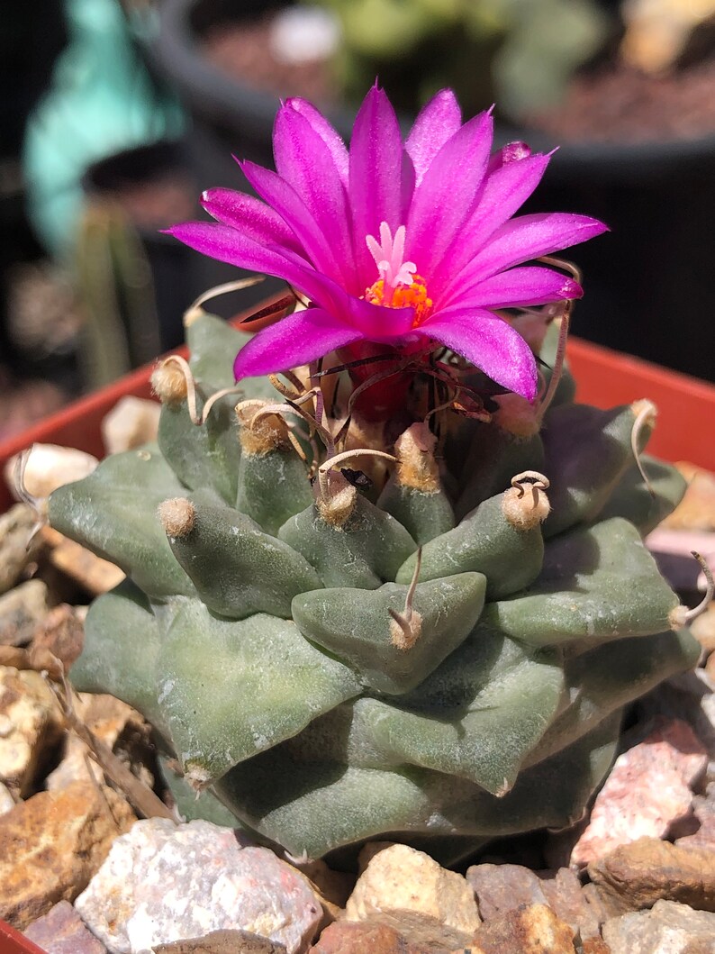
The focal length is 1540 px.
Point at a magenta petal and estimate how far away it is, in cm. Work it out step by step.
Pixel: (374, 177)
Edge pixels: (366, 286), (379, 90)
Apparent size = sqrt((379 - 366)^2 + (286 - 90)^2) = 196 px
Actual size: about 1.6 cm
Distance from the camera = focal length * actual size / apparent size = 1540 * 1.6 / 196 = 12.6 cm
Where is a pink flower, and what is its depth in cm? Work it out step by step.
Pixel: (394, 239)
Edge pixels: (174, 227), (601, 231)
Apparent size = sqrt((601 - 174)^2 + (231 - 227)^2) = 427 px
Actual size: about 3.3 cm
Distance from the camera = focal length * actual size / apparent size = 1540 * 3.3 / 427 = 11.9 cm
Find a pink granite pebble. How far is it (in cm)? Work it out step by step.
Pixel: (644, 792)
Edge pixels: (579, 867), (693, 732)
Apparent size = sqrt((693 - 579)^2 + (867 - 732)^2) = 177 px
Actual size: about 1.5 cm
Distance from the camera = focal length * actual size / apparent size = 1540 * 1.5 / 177 = 13.1 cm
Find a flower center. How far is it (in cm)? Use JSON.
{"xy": [396, 276], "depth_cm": 12.2}
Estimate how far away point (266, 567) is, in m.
0.120
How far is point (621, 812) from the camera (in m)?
0.132
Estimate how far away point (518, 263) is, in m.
0.117
